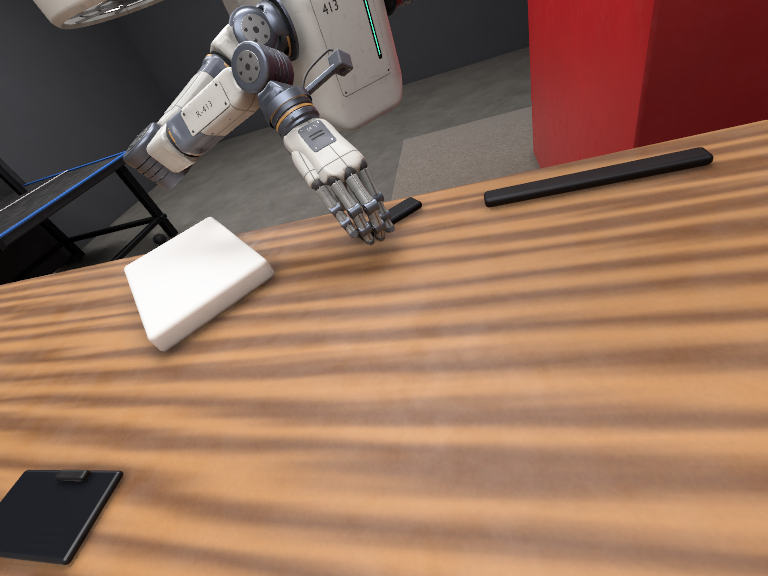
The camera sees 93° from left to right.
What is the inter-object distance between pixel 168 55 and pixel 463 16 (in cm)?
400.7

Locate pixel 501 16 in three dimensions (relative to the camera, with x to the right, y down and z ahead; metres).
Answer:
(1.397, -3.228, 4.322)

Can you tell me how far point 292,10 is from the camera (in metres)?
0.656

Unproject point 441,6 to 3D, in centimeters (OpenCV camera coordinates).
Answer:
(68.4, -334.9, 432.5)

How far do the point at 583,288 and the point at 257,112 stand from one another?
609.4 cm

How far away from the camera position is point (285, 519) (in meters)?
0.279

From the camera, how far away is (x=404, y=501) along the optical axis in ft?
0.862

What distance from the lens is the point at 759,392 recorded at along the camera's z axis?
0.807 ft

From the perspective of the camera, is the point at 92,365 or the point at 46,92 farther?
the point at 46,92

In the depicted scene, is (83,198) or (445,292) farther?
(83,198)

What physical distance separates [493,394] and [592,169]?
34.5 centimetres

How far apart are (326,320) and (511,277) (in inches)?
8.50

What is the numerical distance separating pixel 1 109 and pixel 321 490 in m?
5.144

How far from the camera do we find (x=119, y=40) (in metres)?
4.769

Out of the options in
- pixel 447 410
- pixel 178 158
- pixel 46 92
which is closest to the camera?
pixel 447 410

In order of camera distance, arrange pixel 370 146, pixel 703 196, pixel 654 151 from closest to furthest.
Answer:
pixel 703 196 < pixel 654 151 < pixel 370 146

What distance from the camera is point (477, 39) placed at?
450.4cm

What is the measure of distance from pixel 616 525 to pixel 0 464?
0.620 metres

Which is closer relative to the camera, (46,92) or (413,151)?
(413,151)

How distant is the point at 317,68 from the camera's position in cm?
71.6

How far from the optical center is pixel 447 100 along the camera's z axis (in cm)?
391.7

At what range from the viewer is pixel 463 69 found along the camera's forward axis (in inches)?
182.05

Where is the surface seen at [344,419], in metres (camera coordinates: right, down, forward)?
(-0.036, 0.118, 0.327)
